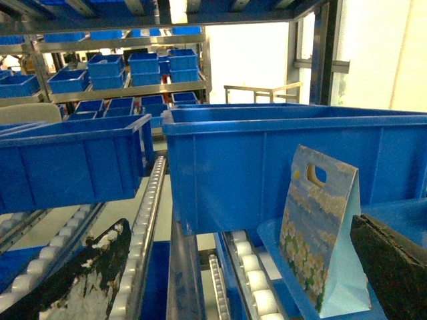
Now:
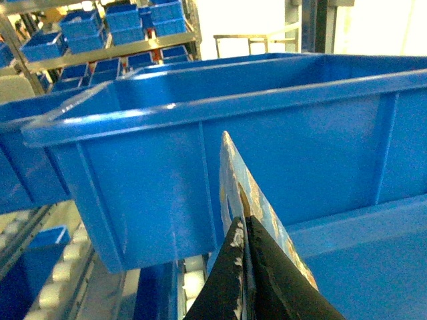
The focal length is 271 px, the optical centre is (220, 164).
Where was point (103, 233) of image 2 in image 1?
[188, 203]
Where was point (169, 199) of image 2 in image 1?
[237, 182]
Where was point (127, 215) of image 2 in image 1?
[207, 191]
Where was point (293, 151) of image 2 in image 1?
hidden
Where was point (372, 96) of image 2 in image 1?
[367, 127]
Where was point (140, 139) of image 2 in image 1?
[228, 138]
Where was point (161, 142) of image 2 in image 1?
[240, 141]
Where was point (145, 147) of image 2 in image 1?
[230, 144]
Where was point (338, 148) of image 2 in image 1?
[345, 159]
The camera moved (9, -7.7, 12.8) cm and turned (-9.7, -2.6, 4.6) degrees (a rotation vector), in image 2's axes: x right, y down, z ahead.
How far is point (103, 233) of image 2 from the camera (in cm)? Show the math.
In image 1: (188, 203)
Lens distortion: small
With the camera's turn undone = (188, 203) rotated by (9.7, 2.6, -4.6) degrees = (202, 159)
Disparity in x = 202 − 103 = 99 px
Pixels from centre = 202 − 220 = -18 px
Depth = (focal length × move right − pixels from centre × move ahead) ÷ disparity = (271 × 9 − (-18) × 12.8) ÷ 99 = (2439 − (-230.4)) ÷ 99 = 2669.4 ÷ 99 = 27.0 cm
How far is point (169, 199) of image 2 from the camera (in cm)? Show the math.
In image 1: (237, 182)
Lens distortion: small
With the camera's turn undone = (237, 182) rotated by (9.7, 2.6, -4.6) degrees = (249, 134)
Disparity in x = 249 − 169 = 80 px
Pixels from centre = 249 − 220 = 29 px
Depth = (focal length × move right − pixels from centre × move ahead) ÷ disparity = (271 × 9 − 29 × 12.8) ÷ 80 = (2439 − 371.2) ÷ 80 = 2067.8 ÷ 80 = 25.8 cm
